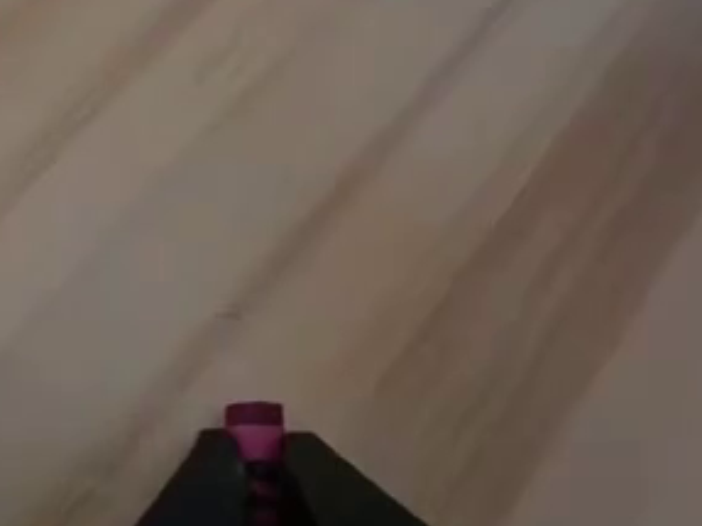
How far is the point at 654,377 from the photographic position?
136 mm

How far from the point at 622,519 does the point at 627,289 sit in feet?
0.121

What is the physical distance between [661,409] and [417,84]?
0.213ft

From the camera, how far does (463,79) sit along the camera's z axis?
0.466 feet

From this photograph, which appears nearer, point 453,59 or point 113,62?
point 113,62

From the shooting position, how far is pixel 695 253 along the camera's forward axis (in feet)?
0.485

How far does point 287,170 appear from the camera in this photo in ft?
0.407

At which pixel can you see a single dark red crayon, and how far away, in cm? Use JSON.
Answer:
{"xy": [250, 429], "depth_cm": 10.4}

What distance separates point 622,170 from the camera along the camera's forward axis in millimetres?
148

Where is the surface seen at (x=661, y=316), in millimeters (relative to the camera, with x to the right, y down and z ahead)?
(49, 9, 141)

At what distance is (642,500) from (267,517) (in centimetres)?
6.4

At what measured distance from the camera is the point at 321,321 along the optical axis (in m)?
0.118

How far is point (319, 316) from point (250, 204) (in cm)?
2.0

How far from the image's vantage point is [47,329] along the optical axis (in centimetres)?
10.2

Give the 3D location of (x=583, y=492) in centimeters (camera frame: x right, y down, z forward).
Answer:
(3.4, 3.5, 12.5)

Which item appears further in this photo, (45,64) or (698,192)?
(698,192)

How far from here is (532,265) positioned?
0.135 m
